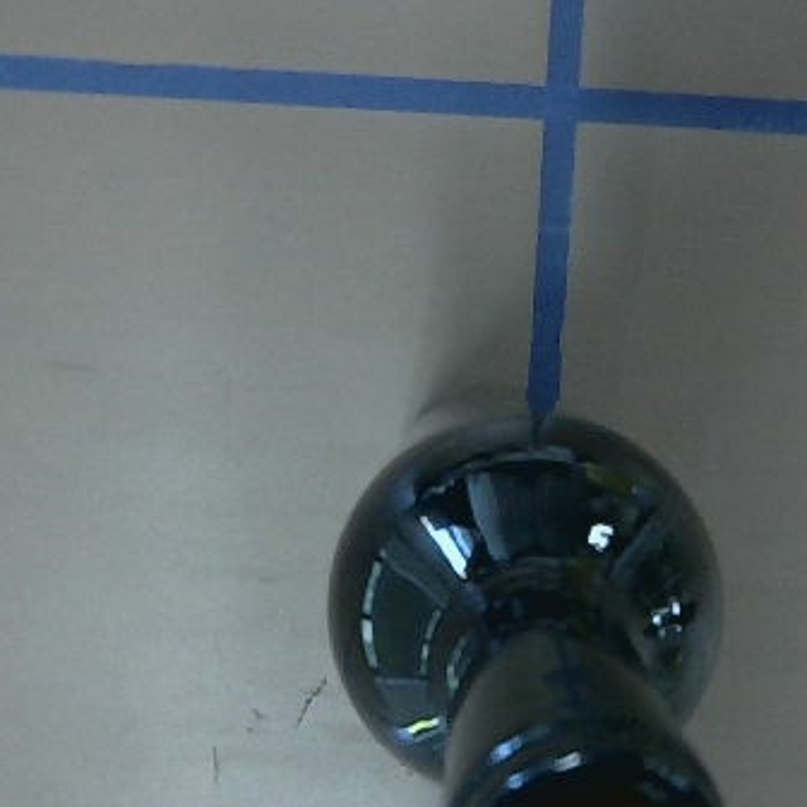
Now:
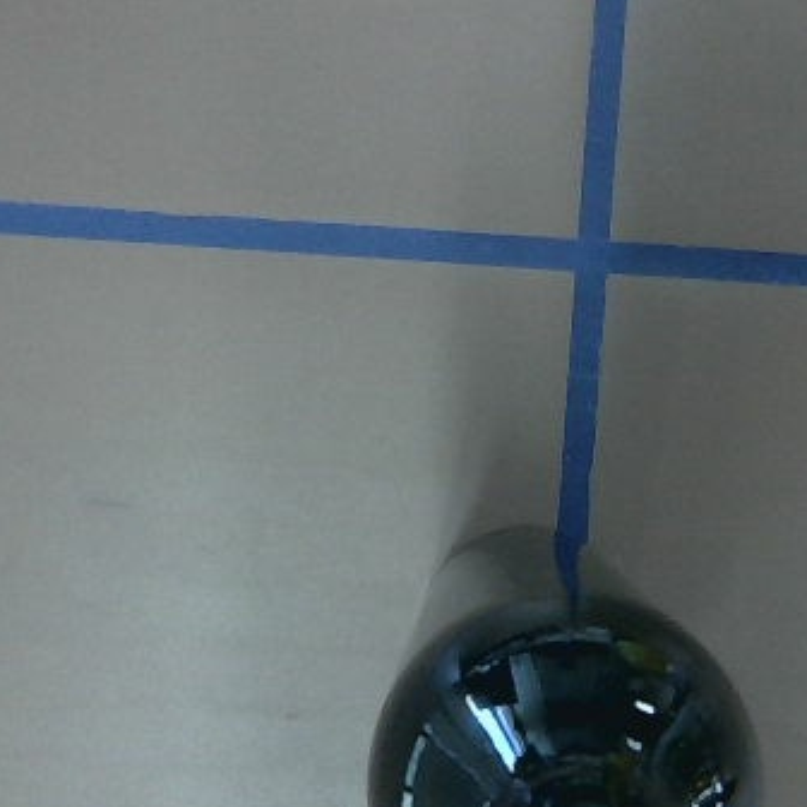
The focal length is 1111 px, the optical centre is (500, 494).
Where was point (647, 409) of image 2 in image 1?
[619, 263]
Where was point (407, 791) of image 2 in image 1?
[365, 619]
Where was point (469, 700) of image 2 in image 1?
[425, 521]
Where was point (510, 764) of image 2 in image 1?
[462, 572]
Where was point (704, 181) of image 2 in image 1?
[677, 22]
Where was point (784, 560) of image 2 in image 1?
[757, 417]
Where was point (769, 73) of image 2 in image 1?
out of view
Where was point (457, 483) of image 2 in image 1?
[426, 342]
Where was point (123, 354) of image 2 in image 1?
[80, 211]
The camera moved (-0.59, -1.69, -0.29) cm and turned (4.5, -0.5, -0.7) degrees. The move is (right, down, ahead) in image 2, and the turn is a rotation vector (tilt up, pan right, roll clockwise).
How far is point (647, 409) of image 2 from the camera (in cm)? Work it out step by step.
Same point in image 1: (619, 263)
Lens distortion: small
Corrected for the turn = (619, 263) rotated by (-4.5, 0.5, 0.7) degrees = (629, 354)
Parallax in y = 354 - 409 = -55 px
Pixels from centre = 354 - 494 = -140 px
Depth = (focal length * move down - pixels from centre * move ahead) / parallax = (1111 * (-1.69) - (-140) * (-0.29)) / (-55) = (-1877.59 - 40.6) / (-55) = -1918.19 / (-55) = 34.9 cm
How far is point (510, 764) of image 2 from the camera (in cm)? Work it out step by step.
Same point in image 1: (462, 572)
Lens distortion: small
Corrected for the turn = (462, 572) rotated by (-4.5, 0.5, 0.7) degrees = (470, 660)
Parallax in y = 660 - 764 = -104 px
Pixels from centre = 660 - 494 = 166 px
Depth = (focal length * move down - pixels from centre * move ahead) / parallax = (1111 * (-1.69) - 166 * (-0.29)) / (-104) = (-1877.59 - (-48.14)) / (-104) = -1829.45 / (-104) = 17.6 cm
